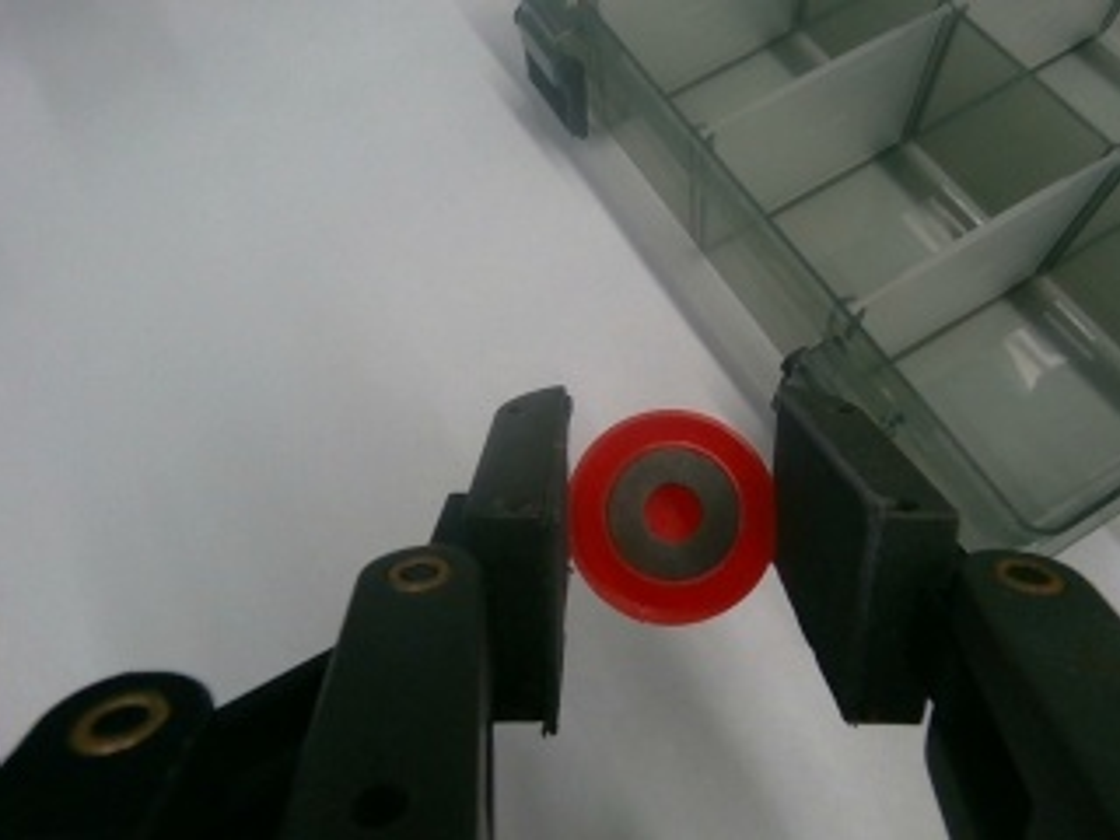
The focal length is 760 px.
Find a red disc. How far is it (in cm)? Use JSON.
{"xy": [656, 600], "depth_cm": 8.6}
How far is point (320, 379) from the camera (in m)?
0.188
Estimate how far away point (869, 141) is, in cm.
18.6
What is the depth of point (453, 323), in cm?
19.0
